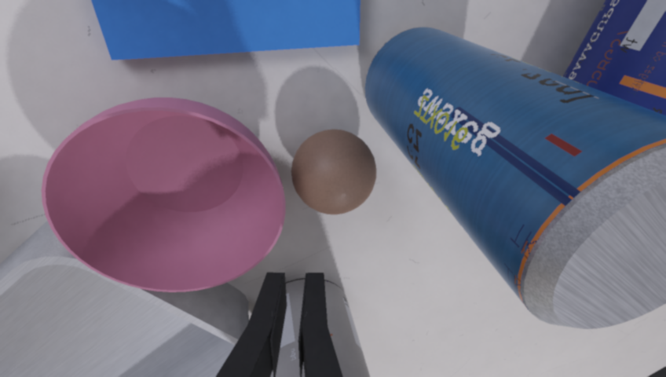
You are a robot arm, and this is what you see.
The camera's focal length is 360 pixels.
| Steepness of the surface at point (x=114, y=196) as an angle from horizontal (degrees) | 53 |
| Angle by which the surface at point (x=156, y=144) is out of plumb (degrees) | 90 |
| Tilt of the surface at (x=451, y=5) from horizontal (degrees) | 0 |
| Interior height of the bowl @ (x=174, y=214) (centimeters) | 4.0 |
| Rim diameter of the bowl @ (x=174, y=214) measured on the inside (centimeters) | 9.1 |
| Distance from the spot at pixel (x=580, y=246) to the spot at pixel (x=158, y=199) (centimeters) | 18.5 |
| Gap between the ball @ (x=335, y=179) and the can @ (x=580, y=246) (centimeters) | 1.1 |
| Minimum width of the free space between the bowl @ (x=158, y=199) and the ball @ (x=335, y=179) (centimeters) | 0.7 |
